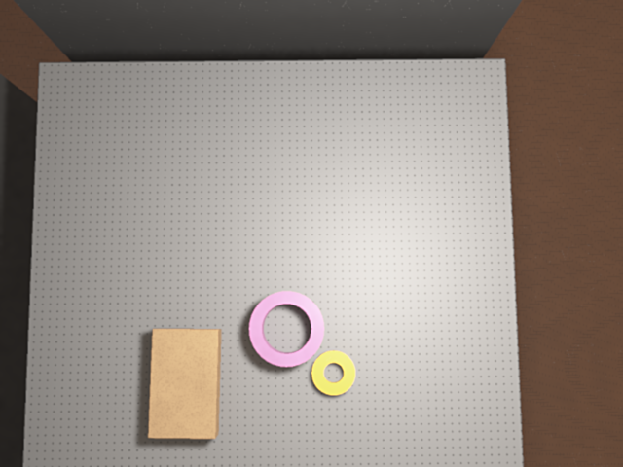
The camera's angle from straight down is 7°.
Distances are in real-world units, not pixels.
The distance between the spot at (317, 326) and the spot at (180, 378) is 22.2 cm.
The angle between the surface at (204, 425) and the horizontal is 0°.
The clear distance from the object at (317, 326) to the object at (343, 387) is 0.9 cm.
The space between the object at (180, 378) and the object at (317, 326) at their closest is 4.8 cm.
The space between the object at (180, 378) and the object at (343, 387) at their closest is 14.4 cm.
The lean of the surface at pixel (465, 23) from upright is 0°.
